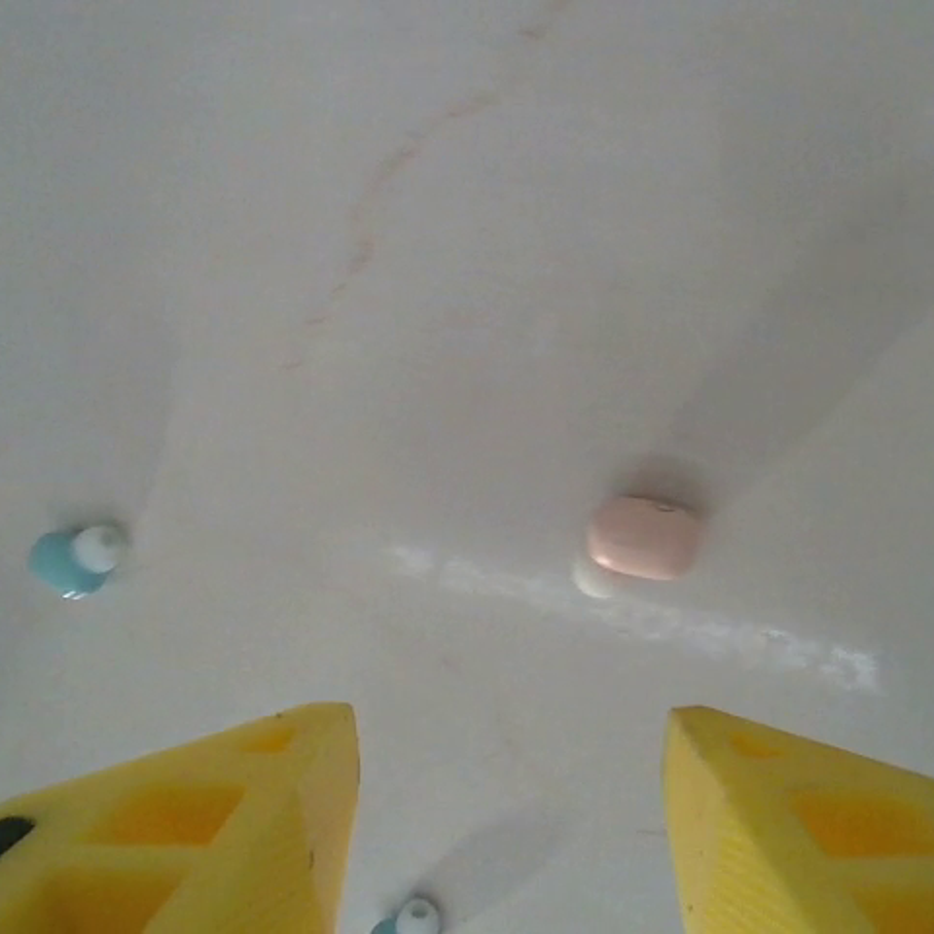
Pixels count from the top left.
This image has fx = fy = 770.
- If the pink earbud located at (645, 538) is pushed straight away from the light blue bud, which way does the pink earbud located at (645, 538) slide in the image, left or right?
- right
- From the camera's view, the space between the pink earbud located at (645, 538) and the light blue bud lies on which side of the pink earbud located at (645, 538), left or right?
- left
